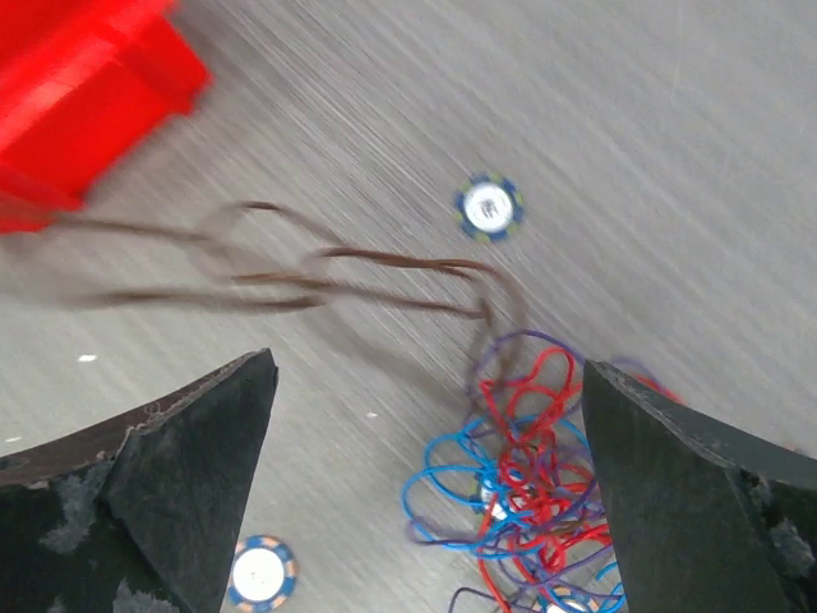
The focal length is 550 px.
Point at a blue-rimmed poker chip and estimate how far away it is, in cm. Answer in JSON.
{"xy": [487, 198], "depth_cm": 32.4}
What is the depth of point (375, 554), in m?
0.302
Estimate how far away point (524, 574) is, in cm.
29.7
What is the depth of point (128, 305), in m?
0.328
